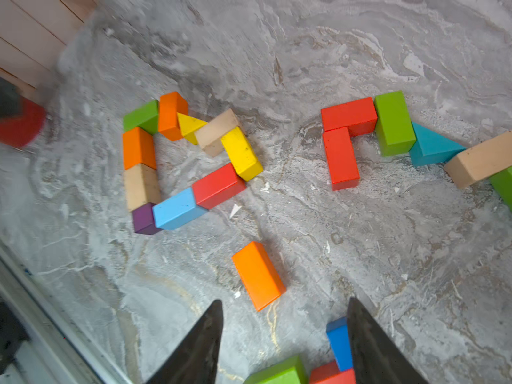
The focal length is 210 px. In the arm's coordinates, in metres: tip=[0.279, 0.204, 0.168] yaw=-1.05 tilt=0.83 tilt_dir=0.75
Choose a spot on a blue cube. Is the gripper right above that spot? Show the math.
Blue cube: at (338, 343)
Spot straight below the gripper: (320, 287)
Offset right in the picture ≈ 0.018 m
Offset up in the picture ≈ -0.040 m
Picture right, in the arm's axes = (cos(yaw), sin(yaw)) = (cos(-1.05), sin(-1.05)) = (0.498, -0.867)
Picture up, in the arm's axes = (-sin(yaw), cos(yaw)) = (0.867, 0.498)
Move = offset right × picture right + offset up × picture up = 0.018 × (0.498, -0.867) + (-0.040) × (0.867, 0.498) = (-0.026, -0.036) m
Goal = tip + move = (0.279, 0.204) + (-0.026, -0.036) = (0.253, 0.168) m
Length of the move = √((-0.026)² + (-0.036)²) = 0.044 m
Lined up (within 0.02 m)? 0.044 ≥ 0.02, so no
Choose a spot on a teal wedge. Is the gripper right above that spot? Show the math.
Teal wedge: at (431, 146)
Spot straight below the gripper: (320, 287)
Offset right in the picture ≈ 0.122 m
Offset up in the picture ≈ 0.130 m
Picture right, in the arm's axes = (cos(yaw), sin(yaw)) = (cos(-1.05), sin(-1.05)) = (0.498, -0.867)
Picture up, in the arm's axes = (-sin(yaw), cos(yaw)) = (0.867, 0.498)
Move = offset right × picture right + offset up × picture up = 0.122 × (0.498, -0.867) + 0.130 × (0.867, 0.498) = (0.173, -0.041) m
Goal = tip + move = (0.279, 0.204) + (0.173, -0.041) = (0.452, 0.163) m
Length of the move = √(0.173² + (-0.041)²) = 0.178 m
Lined up (within 0.02 m)? 0.178 ≥ 0.02, so no
